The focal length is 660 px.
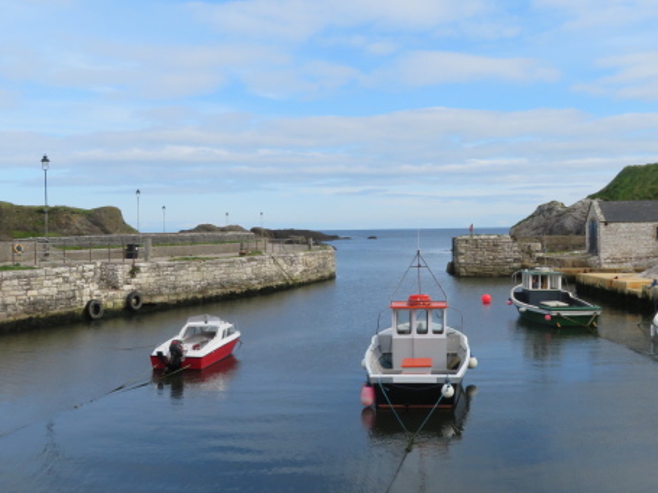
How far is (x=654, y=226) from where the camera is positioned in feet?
163

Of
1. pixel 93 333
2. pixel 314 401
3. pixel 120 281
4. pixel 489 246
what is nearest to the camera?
pixel 314 401

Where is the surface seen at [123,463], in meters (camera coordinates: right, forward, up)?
(-4.33, 14.40, -4.60)

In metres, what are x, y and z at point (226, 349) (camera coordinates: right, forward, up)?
(-3.81, 25.18, -3.86)

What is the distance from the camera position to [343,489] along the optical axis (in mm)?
12634

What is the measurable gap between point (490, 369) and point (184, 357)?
10707 mm

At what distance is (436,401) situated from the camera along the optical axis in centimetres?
1704

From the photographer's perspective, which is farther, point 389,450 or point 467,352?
point 467,352

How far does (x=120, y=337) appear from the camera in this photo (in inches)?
1203

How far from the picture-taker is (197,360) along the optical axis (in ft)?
75.5

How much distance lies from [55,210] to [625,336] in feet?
221

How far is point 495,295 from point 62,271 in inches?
1197

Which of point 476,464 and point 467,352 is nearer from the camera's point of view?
point 476,464

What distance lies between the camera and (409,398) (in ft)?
56.3

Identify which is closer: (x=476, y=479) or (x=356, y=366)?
(x=476, y=479)

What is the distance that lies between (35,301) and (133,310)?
603 centimetres

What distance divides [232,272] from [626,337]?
26734 millimetres

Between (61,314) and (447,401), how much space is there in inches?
913

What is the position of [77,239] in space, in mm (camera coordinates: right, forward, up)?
(-16064, 43619, 463)

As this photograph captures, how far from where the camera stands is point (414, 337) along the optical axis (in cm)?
1779

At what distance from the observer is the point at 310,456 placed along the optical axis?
1435 centimetres

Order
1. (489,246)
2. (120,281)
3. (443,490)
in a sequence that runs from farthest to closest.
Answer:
1. (489,246)
2. (120,281)
3. (443,490)

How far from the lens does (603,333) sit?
30099 millimetres
